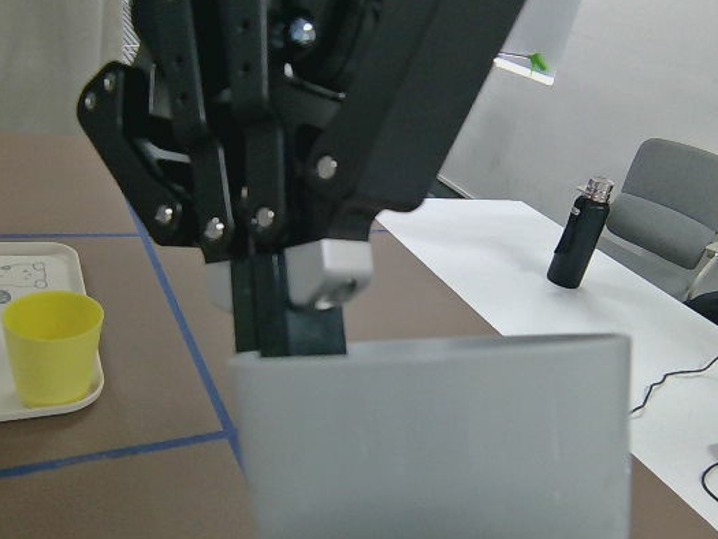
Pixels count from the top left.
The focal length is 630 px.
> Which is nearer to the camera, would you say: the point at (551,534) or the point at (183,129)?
The point at (551,534), it seems.
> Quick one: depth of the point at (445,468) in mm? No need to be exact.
It's 132 mm away.
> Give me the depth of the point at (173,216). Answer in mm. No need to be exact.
Estimated at 182 mm.
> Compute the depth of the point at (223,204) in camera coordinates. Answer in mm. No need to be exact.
Around 168 mm.
